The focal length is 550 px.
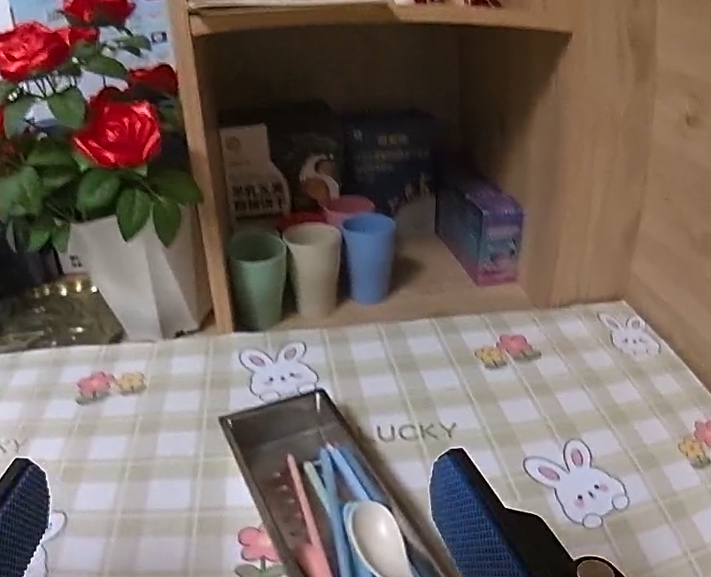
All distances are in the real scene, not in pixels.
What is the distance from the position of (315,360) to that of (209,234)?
0.175m

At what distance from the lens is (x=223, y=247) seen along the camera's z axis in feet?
1.917

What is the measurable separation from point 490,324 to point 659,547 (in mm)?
340

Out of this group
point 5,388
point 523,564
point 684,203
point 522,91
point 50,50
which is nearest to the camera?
point 523,564

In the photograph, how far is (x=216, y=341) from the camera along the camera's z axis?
60.9cm

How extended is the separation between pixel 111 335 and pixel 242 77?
17.67 inches

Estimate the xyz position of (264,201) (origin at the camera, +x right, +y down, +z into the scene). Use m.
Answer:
(-0.128, -0.125, 0.768)

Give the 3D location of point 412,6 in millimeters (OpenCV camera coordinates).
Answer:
(68, -274, 486)

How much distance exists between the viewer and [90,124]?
1.433 feet

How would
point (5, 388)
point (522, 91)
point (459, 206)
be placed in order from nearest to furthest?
point (5, 388) → point (522, 91) → point (459, 206)

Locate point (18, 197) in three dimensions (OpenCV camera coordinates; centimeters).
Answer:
(-29.6, -8.7, 41.8)

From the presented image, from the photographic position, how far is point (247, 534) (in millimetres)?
378

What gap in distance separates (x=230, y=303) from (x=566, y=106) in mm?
457

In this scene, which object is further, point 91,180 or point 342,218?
point 342,218

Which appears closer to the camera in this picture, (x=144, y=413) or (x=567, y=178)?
(x=144, y=413)

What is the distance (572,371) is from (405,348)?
191 millimetres

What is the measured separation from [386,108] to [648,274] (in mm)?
483

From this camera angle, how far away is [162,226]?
1.588 feet

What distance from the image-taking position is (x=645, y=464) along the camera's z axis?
439 millimetres

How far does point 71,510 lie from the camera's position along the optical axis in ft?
1.253

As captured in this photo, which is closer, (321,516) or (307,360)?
(321,516)

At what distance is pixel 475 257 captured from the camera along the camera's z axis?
0.764m

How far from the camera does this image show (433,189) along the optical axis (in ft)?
2.932
